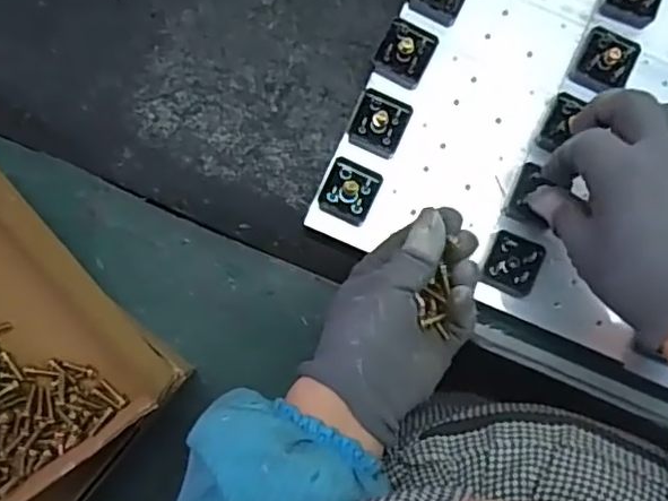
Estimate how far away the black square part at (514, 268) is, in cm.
44.5
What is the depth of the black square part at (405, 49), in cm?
44.9
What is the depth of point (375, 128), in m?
0.442
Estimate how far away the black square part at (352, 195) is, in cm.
44.7
